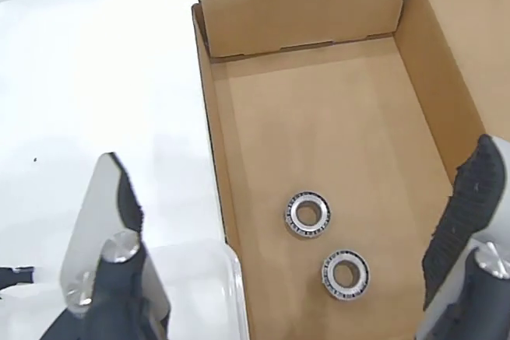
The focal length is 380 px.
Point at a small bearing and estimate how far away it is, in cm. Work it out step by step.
Pixel: (344, 257)
Endpoints: (327, 257), (363, 292)
Size in pixels = √((363 − 327)² + (292 − 257)²) = 50 px
Physical size ≈ 3.8 cm
Depth = focal length × physical size / size in pixels = 380 × 3.8 / 50 = 28.9 cm
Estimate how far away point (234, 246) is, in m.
0.272
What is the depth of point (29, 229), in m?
0.307
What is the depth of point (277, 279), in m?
0.297
